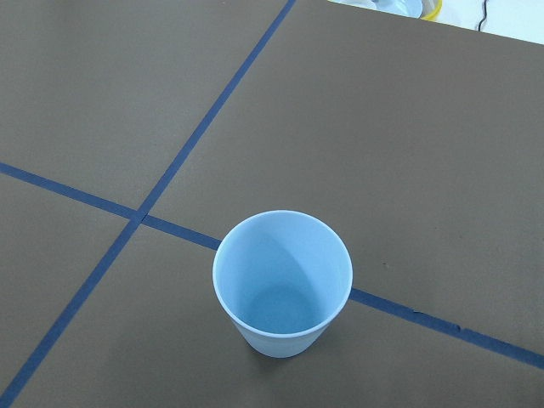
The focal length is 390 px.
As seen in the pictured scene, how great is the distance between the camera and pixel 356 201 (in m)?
0.347

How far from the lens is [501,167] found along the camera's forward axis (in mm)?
368

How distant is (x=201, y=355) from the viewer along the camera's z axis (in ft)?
0.898

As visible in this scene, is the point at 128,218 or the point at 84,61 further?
the point at 84,61

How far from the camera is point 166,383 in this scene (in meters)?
0.264

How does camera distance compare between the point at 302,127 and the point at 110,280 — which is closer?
the point at 110,280

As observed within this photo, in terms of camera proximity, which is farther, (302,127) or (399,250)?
(302,127)

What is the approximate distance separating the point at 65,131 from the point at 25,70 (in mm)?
129

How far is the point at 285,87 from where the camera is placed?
43.7 cm

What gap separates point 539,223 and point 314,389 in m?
0.236

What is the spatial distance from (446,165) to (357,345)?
19.5 centimetres

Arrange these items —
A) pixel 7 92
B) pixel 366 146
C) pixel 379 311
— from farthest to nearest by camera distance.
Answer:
pixel 7 92
pixel 366 146
pixel 379 311

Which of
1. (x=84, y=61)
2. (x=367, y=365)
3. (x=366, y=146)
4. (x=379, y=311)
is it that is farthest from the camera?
(x=84, y=61)

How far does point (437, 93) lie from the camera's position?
42.9 cm

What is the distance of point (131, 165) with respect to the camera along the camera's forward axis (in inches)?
14.76

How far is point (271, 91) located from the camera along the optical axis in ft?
1.424

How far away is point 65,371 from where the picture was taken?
269 millimetres

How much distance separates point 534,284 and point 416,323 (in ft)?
0.332

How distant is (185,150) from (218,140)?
0.034 meters

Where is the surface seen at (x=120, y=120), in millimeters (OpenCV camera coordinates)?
(-158, -89, 410)

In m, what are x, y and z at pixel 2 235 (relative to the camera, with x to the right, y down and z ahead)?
(-0.228, 0.025, 0.332)

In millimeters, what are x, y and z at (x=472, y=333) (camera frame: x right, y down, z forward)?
(143, 91, 280)

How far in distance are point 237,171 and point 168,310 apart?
0.464ft
